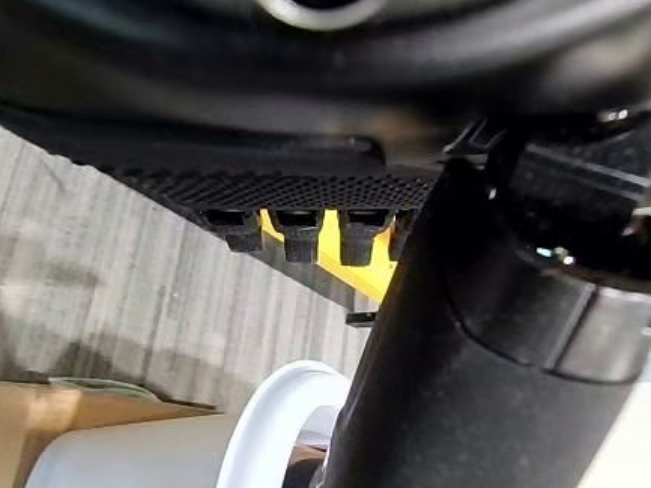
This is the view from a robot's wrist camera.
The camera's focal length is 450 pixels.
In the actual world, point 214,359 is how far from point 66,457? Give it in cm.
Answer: 37.4cm
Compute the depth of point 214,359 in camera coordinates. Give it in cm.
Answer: 74.3cm
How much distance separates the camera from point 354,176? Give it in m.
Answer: 0.077m
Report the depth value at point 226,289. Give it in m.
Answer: 0.789m
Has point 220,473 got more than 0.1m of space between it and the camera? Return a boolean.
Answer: true
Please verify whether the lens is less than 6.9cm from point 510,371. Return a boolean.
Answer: true
